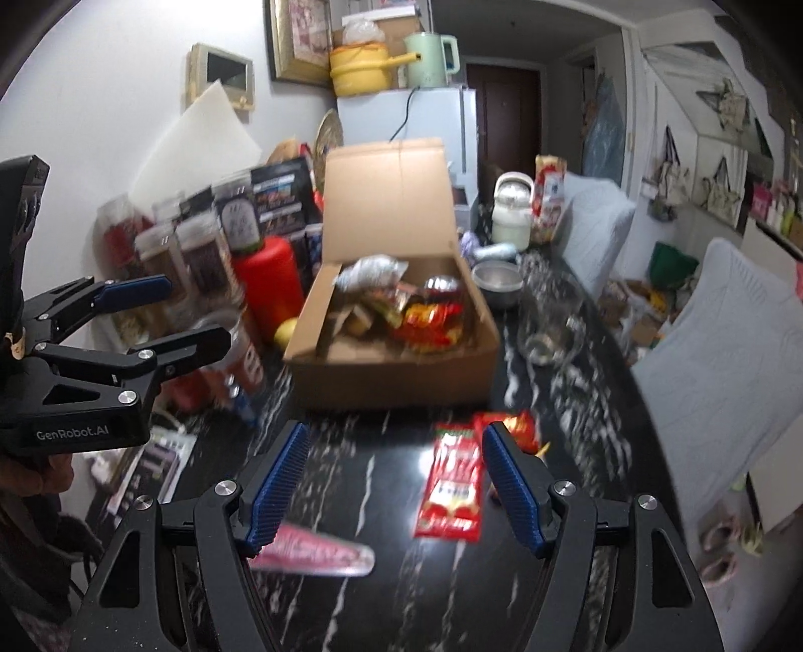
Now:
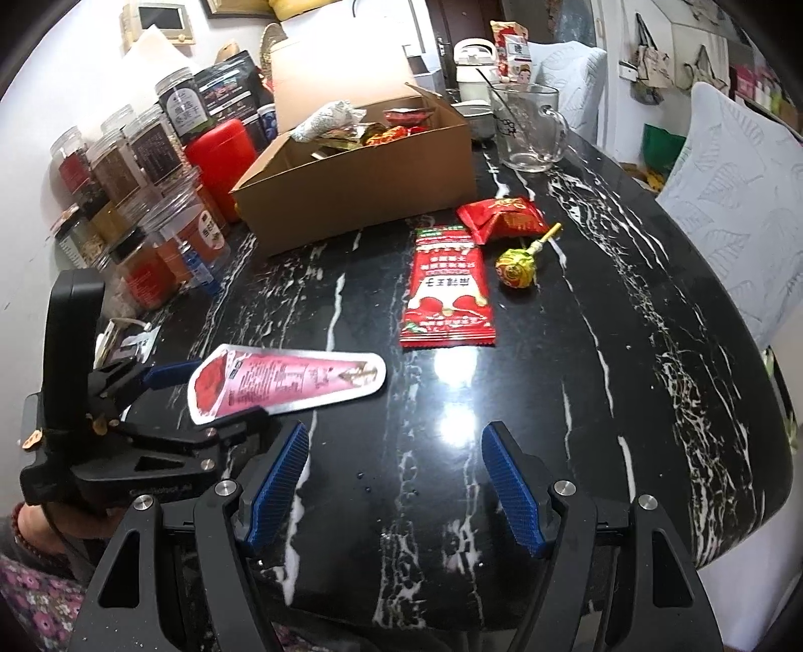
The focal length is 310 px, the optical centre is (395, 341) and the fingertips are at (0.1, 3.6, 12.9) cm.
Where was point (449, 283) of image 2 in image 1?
[456, 489]
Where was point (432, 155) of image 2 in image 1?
[461, 370]
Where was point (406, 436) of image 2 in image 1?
[410, 594]
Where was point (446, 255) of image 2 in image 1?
[457, 463]
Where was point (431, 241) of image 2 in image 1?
[447, 447]
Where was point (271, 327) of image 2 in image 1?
[311, 489]
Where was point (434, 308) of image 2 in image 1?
[442, 511]
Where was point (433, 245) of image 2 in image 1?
[448, 451]
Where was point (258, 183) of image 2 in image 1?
[309, 364]
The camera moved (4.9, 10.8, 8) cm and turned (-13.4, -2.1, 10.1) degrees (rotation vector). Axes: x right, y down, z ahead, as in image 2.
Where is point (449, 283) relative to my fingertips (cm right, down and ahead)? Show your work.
In image 1: (456, 489)
Lens distortion: too large to triangulate
Depth ~ 21.4 cm
Right of the camera ~ 3.8 cm
Down from the camera ~ -4.2 cm
Offset = (right, down, depth) - fingertips = (3.8, -4.2, 21.4) - (0.1, 3.6, 12.9) = (3.7, -7.8, 8.5) cm
Would closing now pinch that exact spot? no
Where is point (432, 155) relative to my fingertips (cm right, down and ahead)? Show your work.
In image 1: (461, 370)
Lens distortion: too large to triangulate
Depth ~ 24.0 cm
Right of the camera ~ 3.3 cm
Down from the camera ~ -16.8 cm
Offset = (right, down, depth) - fingertips = (3.3, -16.8, 24.0) - (0.1, 3.6, 12.9) = (3.2, -20.4, 11.1) cm
Would closing now pinch that exact spot? no
